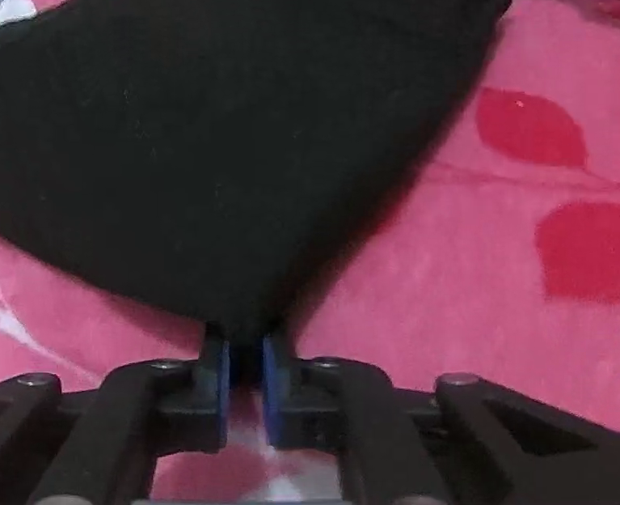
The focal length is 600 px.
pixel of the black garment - [205, 102]
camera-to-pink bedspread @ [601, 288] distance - 16.2 centimetres
